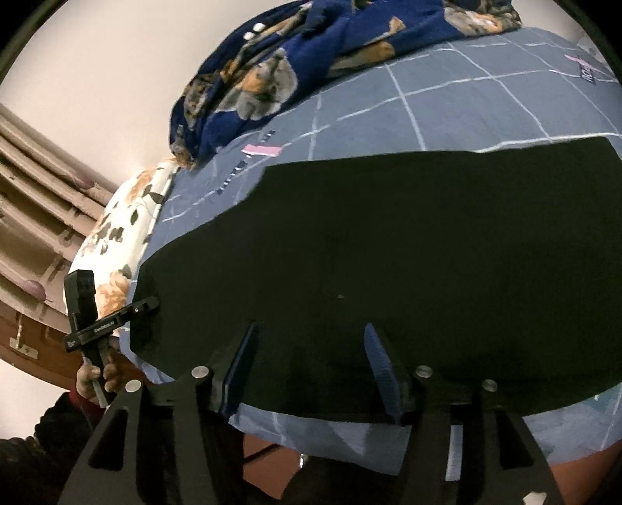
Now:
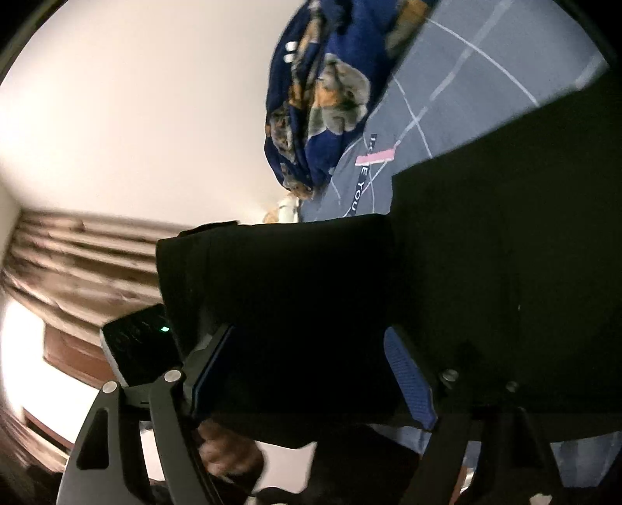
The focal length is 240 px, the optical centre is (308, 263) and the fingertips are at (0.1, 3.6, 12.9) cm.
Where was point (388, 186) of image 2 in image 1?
[259, 174]
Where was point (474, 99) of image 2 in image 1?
[373, 131]
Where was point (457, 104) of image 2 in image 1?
[356, 130]
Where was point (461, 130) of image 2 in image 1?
[346, 149]
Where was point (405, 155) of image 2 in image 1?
[288, 154]
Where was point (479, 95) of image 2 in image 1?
[379, 131]
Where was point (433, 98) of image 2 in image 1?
[340, 119]
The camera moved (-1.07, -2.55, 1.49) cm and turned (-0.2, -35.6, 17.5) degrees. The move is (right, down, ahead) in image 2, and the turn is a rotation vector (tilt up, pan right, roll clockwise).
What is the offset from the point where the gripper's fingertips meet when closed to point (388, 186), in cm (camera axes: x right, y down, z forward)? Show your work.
Same point in image 1: (259, 174)
Lens distortion: too large to triangulate
Depth ≈ 28.8 cm
Right of the camera ≈ 10.5 cm
Down from the camera ≈ -10.0 cm
Offset = (right, down, depth) − fingertips = (10.5, -10.0, 28.8) − (0.1, 3.6, 12.9) = (10.4, -13.6, 15.9) cm
Between the fingers? no
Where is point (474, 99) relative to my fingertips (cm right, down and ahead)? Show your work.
Same point in image 1: (373, 131)
Lens distortion: too large to triangulate
Depth ≈ 13.6 cm
Right of the camera ≈ 14.8 cm
Down from the camera ≈ -14.7 cm
Offset = (right, down, depth) − fingertips = (14.8, -14.7, 13.6) − (0.1, 3.6, 12.9) = (14.7, -18.3, 0.7) cm
Between the fingers? no
